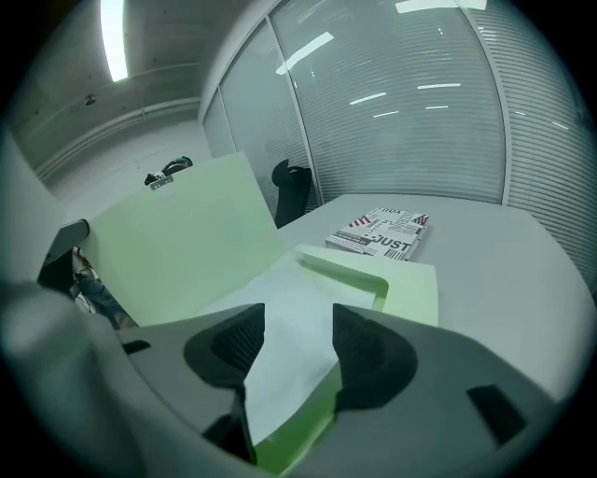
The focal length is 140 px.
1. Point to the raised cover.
(x=178, y=244)
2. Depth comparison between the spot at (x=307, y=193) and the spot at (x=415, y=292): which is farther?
spot at (x=307, y=193)
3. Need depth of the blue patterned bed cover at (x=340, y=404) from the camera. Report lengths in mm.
Not found.
